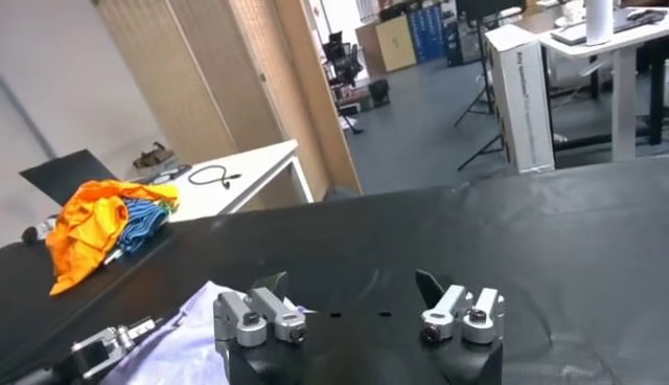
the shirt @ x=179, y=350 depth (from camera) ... 41 centimeters
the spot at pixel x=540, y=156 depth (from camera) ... 118 centimeters
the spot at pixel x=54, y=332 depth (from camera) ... 63 centimeters
